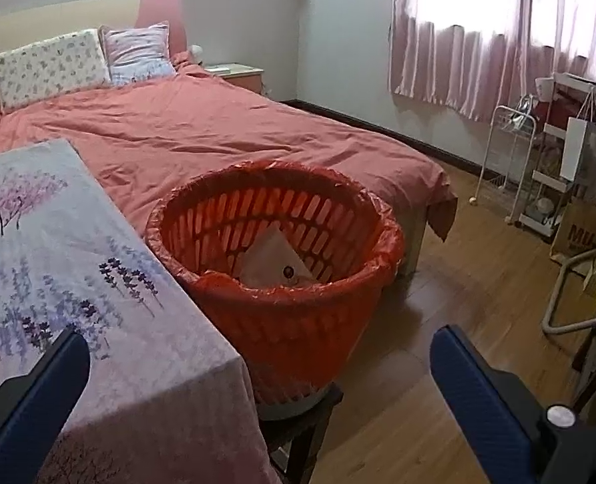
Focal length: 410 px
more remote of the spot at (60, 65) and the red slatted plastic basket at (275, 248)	spot at (60, 65)
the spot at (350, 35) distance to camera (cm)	279
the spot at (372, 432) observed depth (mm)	960
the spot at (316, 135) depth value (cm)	144
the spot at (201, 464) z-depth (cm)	27
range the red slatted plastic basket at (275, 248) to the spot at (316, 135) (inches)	38
